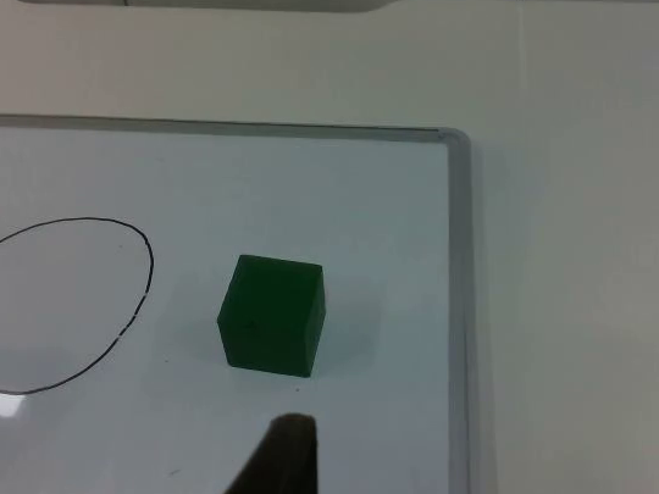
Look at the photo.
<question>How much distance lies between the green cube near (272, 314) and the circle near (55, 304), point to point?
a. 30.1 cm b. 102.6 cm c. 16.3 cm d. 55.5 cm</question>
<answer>c</answer>
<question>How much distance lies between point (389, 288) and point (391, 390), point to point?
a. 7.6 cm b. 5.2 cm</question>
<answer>a</answer>
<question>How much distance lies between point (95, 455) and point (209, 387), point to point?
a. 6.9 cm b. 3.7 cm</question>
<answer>a</answer>
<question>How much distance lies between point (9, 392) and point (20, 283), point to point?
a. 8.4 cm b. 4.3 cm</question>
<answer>a</answer>
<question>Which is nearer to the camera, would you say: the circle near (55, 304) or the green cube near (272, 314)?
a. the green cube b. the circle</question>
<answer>a</answer>
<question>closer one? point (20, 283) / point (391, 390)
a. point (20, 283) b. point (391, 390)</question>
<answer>b</answer>
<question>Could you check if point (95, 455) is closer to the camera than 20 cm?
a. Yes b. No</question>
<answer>b</answer>
